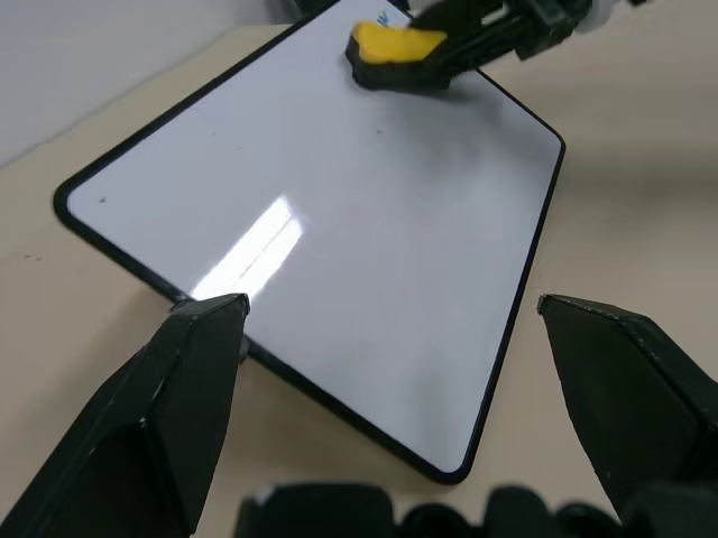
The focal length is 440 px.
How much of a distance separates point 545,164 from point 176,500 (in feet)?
1.032

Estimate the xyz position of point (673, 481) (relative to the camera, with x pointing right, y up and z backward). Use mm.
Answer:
(45, -30, -63)

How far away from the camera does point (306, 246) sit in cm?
19.0

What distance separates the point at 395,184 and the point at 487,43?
101 mm

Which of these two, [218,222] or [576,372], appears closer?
[576,372]

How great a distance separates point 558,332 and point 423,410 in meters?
0.098

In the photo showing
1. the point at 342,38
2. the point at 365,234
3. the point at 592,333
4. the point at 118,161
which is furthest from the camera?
the point at 342,38

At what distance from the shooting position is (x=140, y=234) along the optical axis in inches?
6.14

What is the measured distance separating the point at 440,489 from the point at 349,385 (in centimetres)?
6.4

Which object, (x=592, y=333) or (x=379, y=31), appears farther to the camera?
(x=379, y=31)

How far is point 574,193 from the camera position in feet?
1.001

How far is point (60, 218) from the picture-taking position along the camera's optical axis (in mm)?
143

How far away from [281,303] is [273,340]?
0.052 ft

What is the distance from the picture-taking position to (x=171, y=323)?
7.5 centimetres

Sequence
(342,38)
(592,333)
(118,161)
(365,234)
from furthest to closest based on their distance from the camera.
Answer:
1. (342,38)
2. (365,234)
3. (118,161)
4. (592,333)

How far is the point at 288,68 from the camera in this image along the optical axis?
23.5 cm

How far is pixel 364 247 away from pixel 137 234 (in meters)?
0.095

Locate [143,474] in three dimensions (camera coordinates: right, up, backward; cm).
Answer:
(-3.1, -2.9, -6.2)

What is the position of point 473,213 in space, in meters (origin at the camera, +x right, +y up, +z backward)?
(0.065, 0.034, -0.253)

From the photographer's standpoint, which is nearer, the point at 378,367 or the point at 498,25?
the point at 378,367

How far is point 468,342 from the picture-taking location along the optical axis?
8.27 inches

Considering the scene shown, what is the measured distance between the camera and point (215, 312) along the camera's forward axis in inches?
3.32

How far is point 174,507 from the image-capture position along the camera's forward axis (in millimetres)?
65
